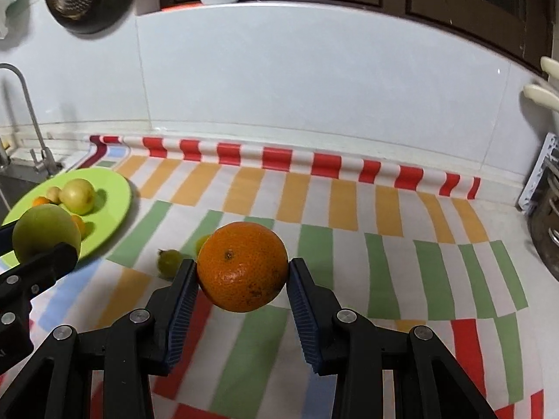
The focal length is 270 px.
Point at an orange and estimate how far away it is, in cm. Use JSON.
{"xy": [242, 261], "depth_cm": 10.5}
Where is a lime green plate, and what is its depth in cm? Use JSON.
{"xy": [113, 193], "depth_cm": 35.4}
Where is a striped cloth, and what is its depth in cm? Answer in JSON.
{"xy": [401, 255], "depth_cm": 26.6}
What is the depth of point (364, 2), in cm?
30.0
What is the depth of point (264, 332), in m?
0.209
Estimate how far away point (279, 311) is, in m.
0.226
